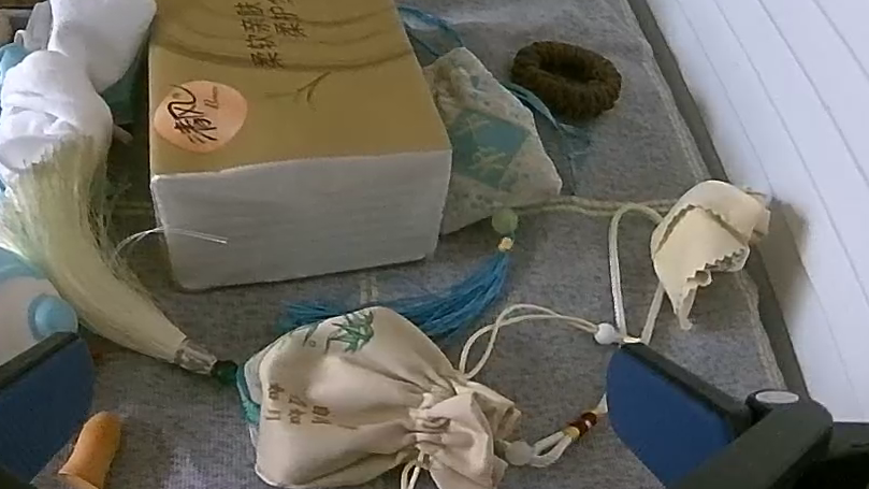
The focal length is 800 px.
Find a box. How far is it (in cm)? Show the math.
Location: (300, 143)
Edges: (151, 123), (428, 92)
Size in the image = √((428 − 151)² + (123 − 92)²) = 279 px
Physical size ≈ 9.2 cm
Distance = focal length × physical size / size in the image = 800 × 9.2 / 279 = 26.4 cm
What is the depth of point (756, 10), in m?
0.320
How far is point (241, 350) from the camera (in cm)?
26.4
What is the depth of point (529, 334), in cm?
27.0
